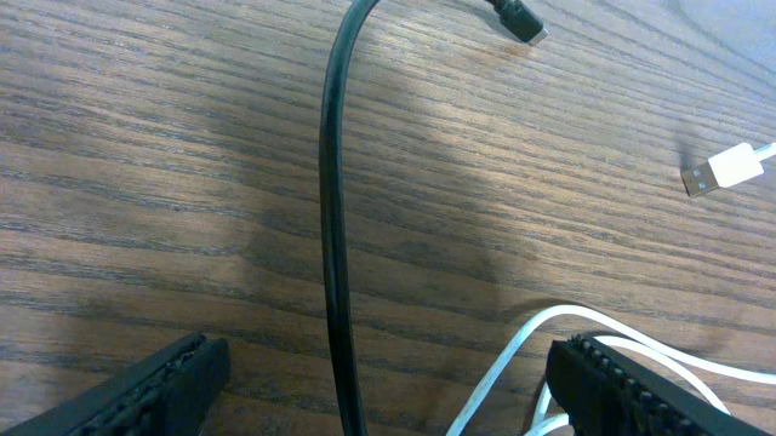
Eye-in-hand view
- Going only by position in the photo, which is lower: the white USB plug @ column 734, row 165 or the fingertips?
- The fingertips
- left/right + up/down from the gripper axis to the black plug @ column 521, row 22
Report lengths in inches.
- Right 2.3 inches and up 2.9 inches
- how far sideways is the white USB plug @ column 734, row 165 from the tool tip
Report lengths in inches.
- Right 5.8 inches
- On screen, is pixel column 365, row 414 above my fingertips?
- No
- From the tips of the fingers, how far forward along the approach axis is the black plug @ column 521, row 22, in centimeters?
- 12.2 centimeters
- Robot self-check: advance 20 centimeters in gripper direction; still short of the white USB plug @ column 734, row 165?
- No
